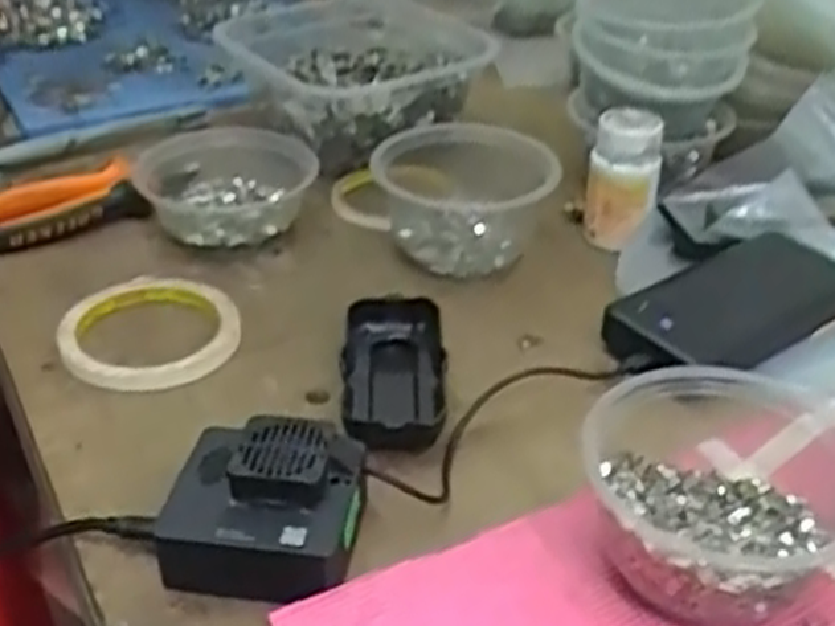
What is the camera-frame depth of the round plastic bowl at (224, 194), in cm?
71.0
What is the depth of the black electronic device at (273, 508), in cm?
46.7
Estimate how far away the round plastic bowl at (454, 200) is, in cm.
69.3
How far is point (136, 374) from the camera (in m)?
0.595
